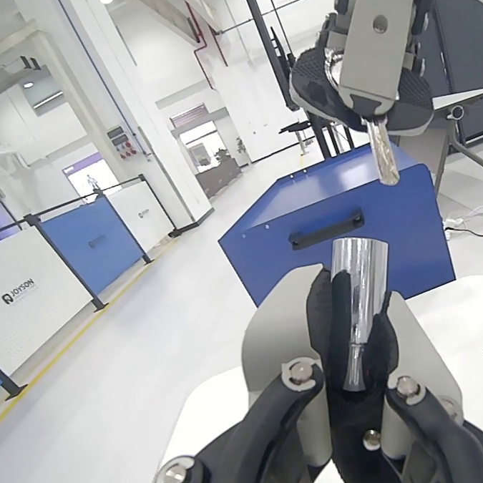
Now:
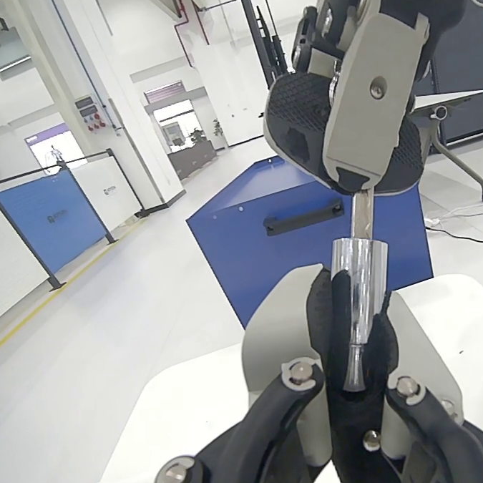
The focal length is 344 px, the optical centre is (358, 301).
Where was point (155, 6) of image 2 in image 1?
[174, 34]
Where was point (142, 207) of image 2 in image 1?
[174, 227]
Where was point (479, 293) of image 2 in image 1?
out of view
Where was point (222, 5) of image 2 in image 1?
[237, 27]
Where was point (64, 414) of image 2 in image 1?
[112, 427]
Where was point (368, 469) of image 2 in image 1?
on the gripper
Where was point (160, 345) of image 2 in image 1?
[198, 358]
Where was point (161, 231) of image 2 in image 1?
[193, 249]
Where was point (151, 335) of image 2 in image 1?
[189, 348]
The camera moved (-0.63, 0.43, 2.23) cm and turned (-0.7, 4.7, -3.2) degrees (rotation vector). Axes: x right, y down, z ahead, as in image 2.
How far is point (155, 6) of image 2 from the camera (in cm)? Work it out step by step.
Match in image 1: (174, 34)
Lens distortion: too large to triangulate
Estimated depth ~ 526.2 cm
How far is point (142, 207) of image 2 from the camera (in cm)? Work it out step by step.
Match in image 1: (174, 227)
Lens distortion: too large to triangulate
Estimated depth ~ 572.5 cm
